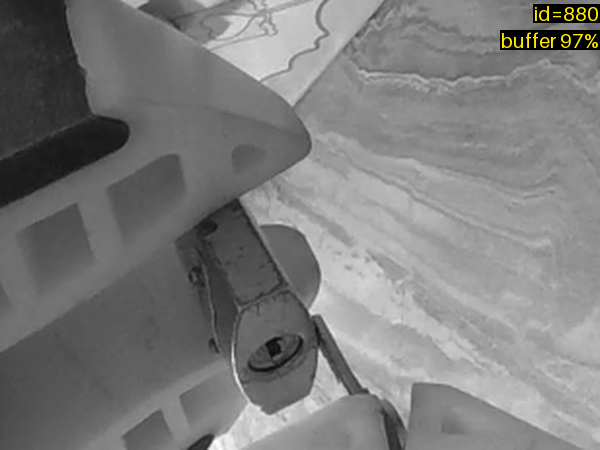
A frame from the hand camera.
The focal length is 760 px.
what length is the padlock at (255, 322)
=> Roughly 0.026 m.
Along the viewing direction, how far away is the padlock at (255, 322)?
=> Roughly 0.092 m.
